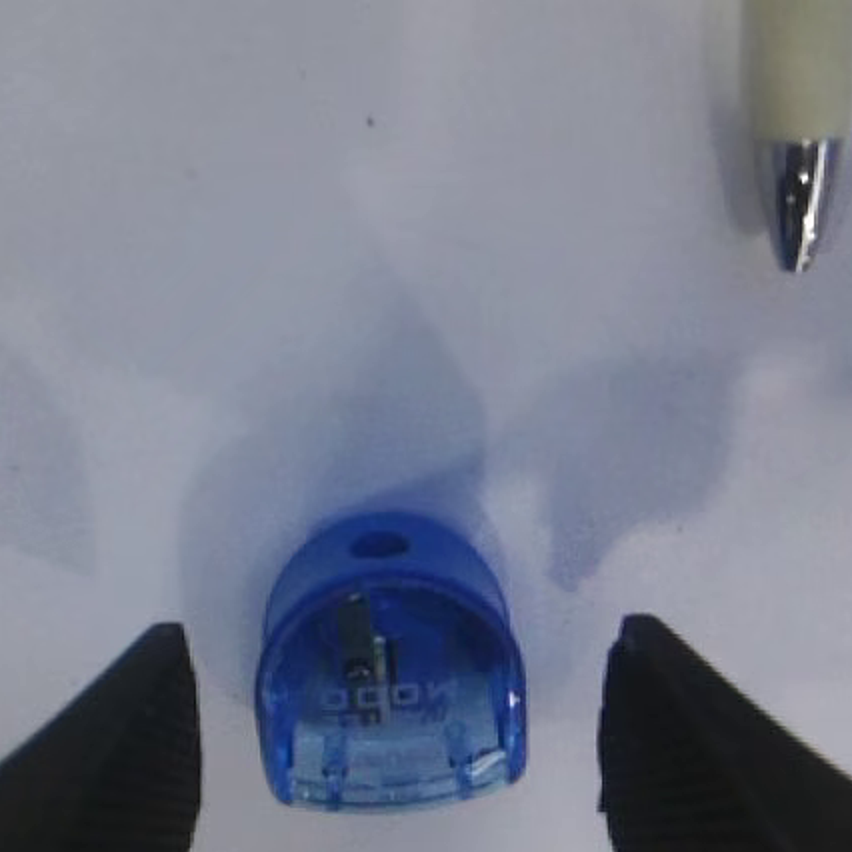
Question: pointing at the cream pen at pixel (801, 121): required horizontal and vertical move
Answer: 1.9 inches right, 2.4 inches up

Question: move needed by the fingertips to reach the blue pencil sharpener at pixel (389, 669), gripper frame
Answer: 0.0 inches left, 0.2 inches down, 0.1 inches forward

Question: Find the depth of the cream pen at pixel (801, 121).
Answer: 4.5 inches

